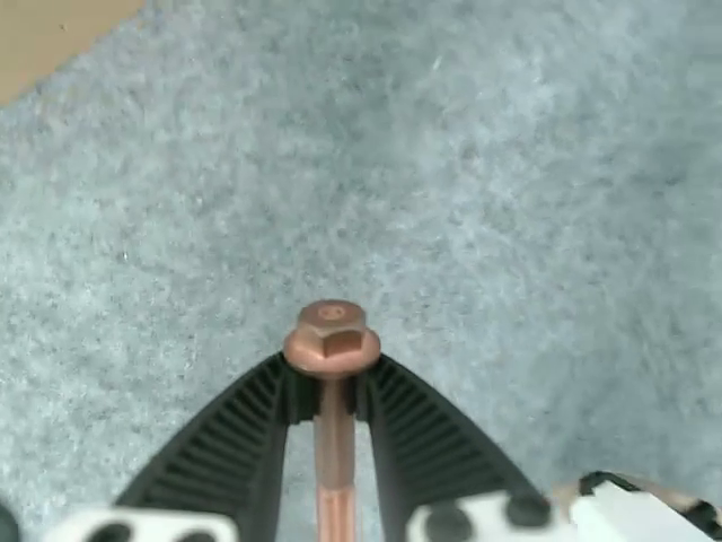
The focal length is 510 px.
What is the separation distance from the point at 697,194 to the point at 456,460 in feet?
0.811

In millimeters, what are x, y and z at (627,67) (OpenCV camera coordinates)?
(131, -100, 249)

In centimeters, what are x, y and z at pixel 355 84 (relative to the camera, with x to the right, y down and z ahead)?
(-0.2, -8.7, 23.6)

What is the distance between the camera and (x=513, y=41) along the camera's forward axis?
0.242 m

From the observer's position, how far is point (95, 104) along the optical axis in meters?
0.225

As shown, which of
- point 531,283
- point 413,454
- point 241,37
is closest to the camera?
point 413,454

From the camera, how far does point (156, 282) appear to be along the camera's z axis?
236mm

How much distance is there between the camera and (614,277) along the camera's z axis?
0.859ft

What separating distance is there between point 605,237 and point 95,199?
245mm

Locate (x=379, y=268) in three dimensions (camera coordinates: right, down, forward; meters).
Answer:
(0.010, -0.002, 0.248)

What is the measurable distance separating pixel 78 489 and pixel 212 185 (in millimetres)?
157

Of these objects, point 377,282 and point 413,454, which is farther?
point 377,282

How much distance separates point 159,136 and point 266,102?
0.050 meters

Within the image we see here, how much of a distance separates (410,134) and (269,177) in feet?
0.228

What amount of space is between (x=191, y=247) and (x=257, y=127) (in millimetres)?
64

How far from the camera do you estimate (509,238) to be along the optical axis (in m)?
0.253

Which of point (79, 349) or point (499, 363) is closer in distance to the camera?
point (79, 349)

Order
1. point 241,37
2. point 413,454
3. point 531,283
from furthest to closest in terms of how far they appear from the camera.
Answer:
point 531,283 → point 241,37 → point 413,454

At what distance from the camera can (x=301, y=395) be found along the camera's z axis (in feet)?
0.367

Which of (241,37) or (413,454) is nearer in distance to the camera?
(413,454)

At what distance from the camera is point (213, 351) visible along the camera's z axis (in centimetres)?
24.3

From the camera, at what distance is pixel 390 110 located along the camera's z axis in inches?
9.43

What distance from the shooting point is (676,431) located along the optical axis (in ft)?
0.902
